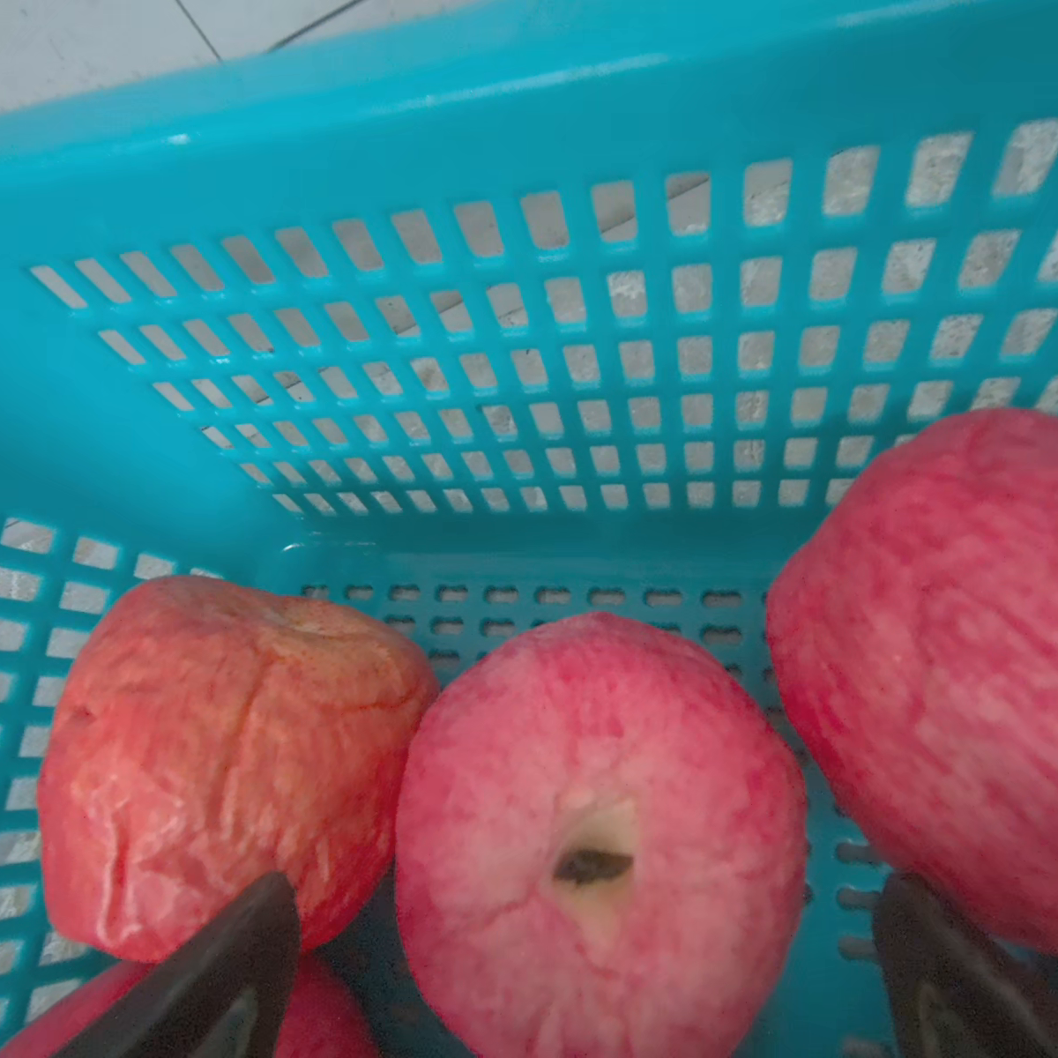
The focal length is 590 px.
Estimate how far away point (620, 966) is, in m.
0.08
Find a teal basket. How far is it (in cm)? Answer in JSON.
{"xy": [631, 358], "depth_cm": 11.6}
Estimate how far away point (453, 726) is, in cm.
10.3
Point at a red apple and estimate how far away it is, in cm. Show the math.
Pixel: (602, 853)
Endpoints: (398, 835), (804, 835)
Size in pixels = 804 − 398 = 406 px
Physical size ≈ 6.7 cm
Depth = focal length × physical size / size in pixels = 590 × 6.7 / 406 = 9.7 cm
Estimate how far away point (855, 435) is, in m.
0.12
